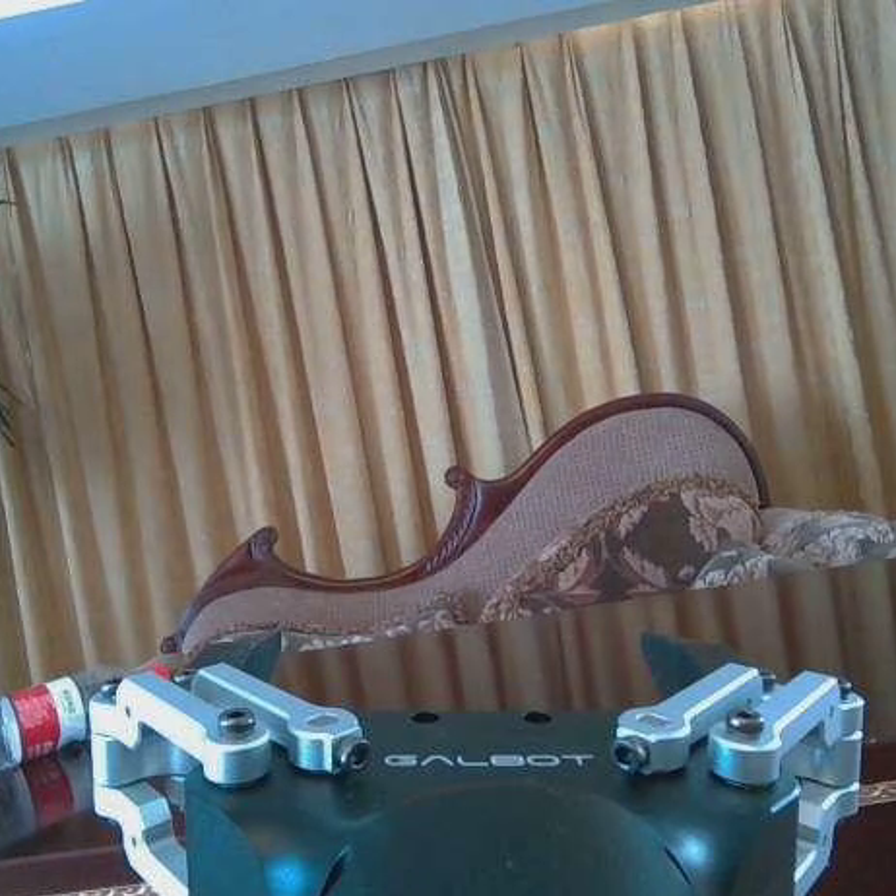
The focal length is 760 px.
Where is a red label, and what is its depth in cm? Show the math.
Location: (35, 706)
Opposite edges: (30, 689), (44, 755)
Span in pixels = √((44 - 30)² + (755 - 689)²) = 67 px
Actual span ≈ 6.2 cm
Depth = focal length × actual span / span in pixels = 760 × 6.2 / 67 = 70.3 cm
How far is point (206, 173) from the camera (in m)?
2.62
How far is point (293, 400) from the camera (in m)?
2.63
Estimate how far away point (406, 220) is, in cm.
256.0
